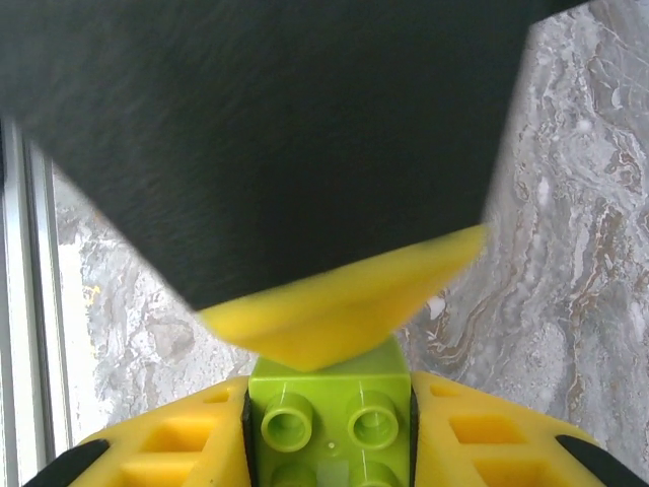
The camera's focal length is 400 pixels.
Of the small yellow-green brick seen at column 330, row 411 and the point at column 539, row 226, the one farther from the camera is the point at column 539, row 226.
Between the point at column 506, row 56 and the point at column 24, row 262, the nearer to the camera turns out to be the point at column 506, row 56.
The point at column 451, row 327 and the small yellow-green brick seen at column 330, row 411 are 29.7 centimeters apart.
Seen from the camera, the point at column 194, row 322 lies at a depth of 30.5 centimeters.
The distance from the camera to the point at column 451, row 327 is 34.8 centimeters.
